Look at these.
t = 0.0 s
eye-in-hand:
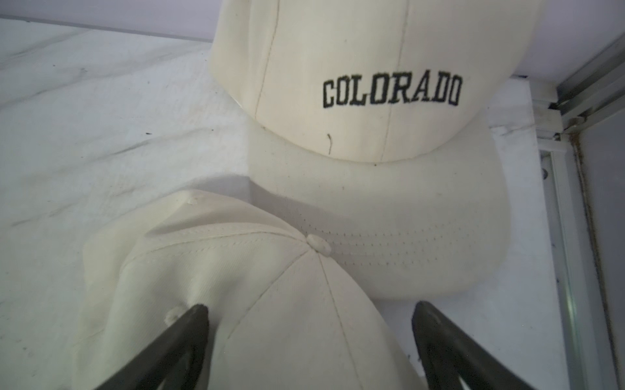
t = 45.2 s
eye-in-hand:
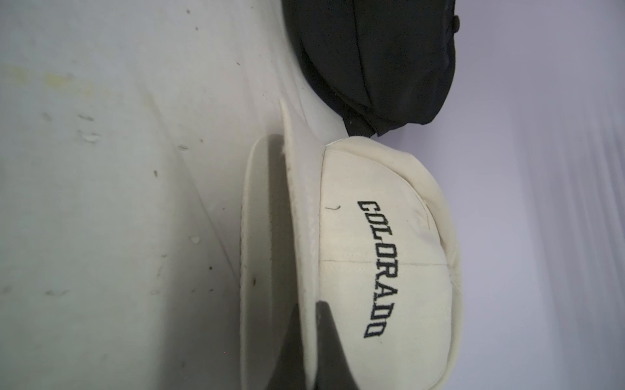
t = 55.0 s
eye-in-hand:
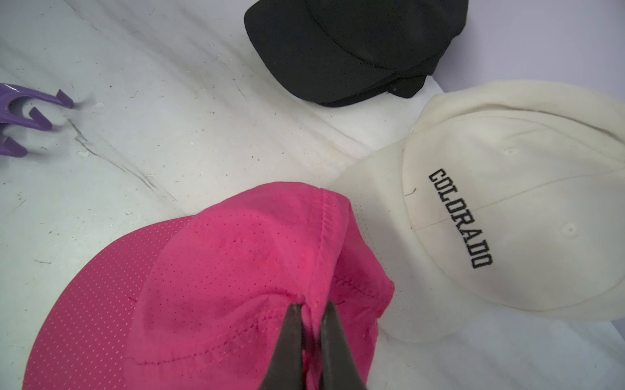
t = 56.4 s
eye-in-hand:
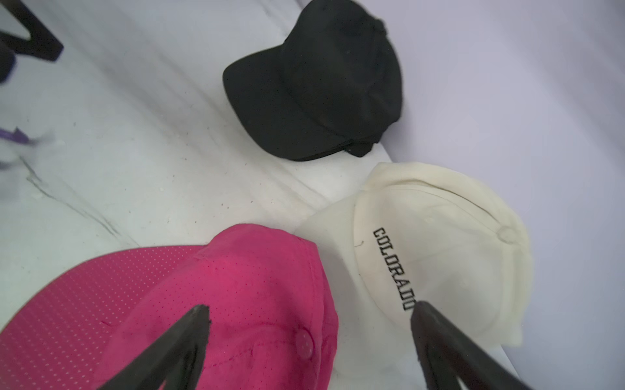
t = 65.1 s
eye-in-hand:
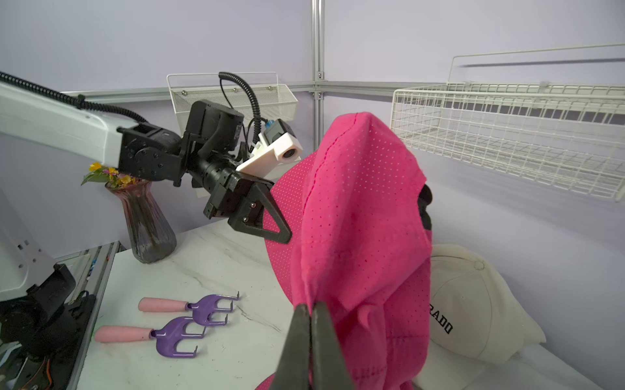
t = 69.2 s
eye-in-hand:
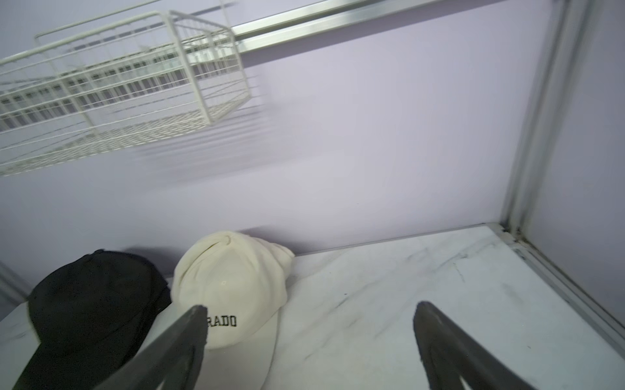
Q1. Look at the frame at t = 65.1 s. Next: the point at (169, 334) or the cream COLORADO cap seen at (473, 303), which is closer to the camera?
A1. cream COLORADO cap seen at (473, 303)

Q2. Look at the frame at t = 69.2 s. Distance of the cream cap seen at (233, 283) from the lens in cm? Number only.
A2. 33.0

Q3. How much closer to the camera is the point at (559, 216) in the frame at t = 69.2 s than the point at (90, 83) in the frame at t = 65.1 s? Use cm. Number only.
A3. 16.3

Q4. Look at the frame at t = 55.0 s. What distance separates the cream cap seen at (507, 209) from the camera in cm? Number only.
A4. 15.7

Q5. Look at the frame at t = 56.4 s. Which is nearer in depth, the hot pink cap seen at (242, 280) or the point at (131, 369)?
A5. point at (131, 369)

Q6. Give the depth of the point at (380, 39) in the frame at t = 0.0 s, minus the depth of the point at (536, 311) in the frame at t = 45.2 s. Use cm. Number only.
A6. -15.0

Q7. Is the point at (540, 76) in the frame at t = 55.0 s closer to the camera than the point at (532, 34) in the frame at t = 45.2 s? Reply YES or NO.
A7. YES

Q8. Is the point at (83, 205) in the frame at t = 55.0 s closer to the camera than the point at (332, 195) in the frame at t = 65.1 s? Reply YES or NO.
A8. NO

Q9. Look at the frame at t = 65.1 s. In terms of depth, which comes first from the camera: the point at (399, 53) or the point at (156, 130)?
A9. point at (156, 130)

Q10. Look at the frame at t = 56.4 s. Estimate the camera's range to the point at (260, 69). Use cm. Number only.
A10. 31.1

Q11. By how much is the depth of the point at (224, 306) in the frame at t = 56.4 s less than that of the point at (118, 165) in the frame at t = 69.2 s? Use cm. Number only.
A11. 25.8

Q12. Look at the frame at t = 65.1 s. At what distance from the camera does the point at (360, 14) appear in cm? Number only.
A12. 59.0

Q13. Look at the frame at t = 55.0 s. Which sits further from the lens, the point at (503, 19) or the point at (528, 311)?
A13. point at (503, 19)

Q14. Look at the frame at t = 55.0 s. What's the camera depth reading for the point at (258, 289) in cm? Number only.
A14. 11.6

